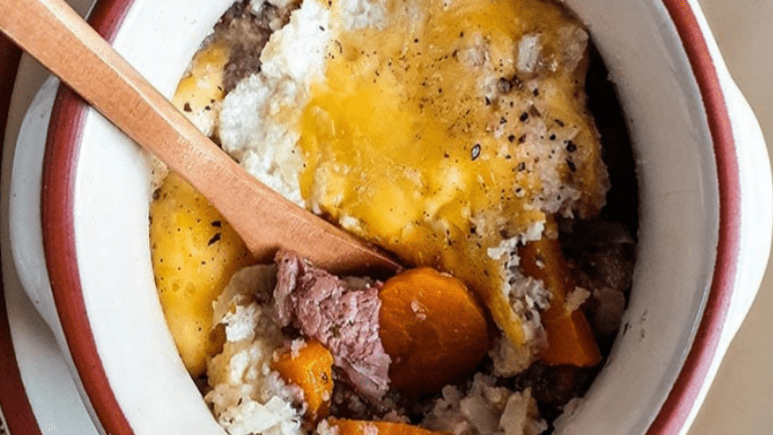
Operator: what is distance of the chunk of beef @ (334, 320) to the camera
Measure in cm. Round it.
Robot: I'd say 38 centimetres.
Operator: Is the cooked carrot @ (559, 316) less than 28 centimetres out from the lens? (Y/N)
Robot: N
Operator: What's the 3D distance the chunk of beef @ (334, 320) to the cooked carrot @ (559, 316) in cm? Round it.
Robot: 5 centimetres or so.
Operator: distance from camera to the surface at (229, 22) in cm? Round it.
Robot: Maybe 39 centimetres.
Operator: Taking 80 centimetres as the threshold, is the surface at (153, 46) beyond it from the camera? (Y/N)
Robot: N
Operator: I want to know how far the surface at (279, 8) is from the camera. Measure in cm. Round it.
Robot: Roughly 39 centimetres.
